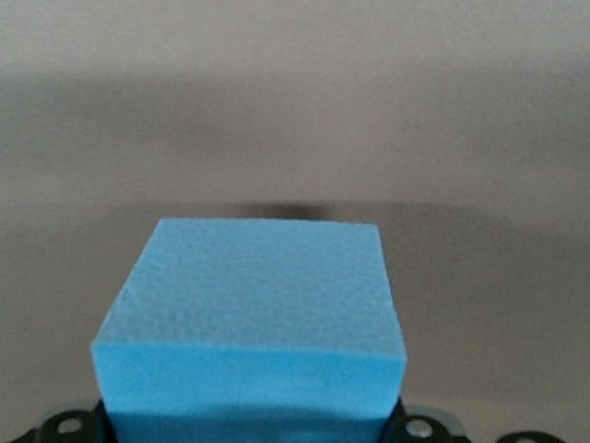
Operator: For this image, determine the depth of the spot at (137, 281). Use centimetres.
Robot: Approximately 13.3cm.
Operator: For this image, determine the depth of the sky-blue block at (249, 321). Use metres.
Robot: Approximately 0.124m.
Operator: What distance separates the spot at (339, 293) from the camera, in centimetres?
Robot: Approximately 13.3cm.
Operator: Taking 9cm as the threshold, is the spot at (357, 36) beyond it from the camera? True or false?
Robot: True.
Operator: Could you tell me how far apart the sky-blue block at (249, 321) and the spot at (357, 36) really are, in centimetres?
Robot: Approximately 8.6cm.
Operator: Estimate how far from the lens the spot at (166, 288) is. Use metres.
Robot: Approximately 0.132m.
